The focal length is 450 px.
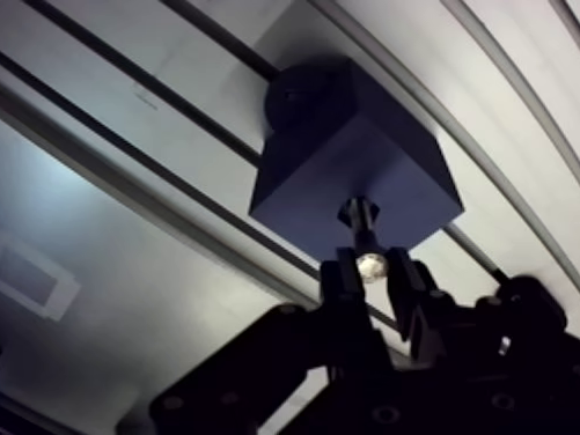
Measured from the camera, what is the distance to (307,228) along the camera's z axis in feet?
0.70

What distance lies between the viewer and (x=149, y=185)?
0.30m

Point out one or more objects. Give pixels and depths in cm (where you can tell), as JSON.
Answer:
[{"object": "blue square block", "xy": [325, 162], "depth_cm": 19.0}, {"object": "shiny metal bolt", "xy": [372, 268]}]

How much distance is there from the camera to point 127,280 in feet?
1.11

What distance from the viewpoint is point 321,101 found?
218 mm

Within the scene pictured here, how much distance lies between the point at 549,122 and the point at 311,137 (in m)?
0.17

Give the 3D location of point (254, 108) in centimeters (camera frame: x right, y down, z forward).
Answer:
(-2.1, -6.4, 25.3)

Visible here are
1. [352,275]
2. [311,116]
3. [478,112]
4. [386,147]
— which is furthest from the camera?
[478,112]

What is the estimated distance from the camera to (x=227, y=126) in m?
0.26

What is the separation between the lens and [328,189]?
0.20m

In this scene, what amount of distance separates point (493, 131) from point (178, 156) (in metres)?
0.20

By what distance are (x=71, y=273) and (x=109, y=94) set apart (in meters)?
0.17

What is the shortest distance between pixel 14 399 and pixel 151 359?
0.35 meters

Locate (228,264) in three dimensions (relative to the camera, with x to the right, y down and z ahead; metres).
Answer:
(-0.045, 0.034, 0.324)

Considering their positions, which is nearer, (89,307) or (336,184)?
(336,184)

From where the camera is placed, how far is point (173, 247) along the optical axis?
31.1 centimetres

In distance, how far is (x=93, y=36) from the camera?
23.4 centimetres

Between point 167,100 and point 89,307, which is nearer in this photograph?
point 167,100
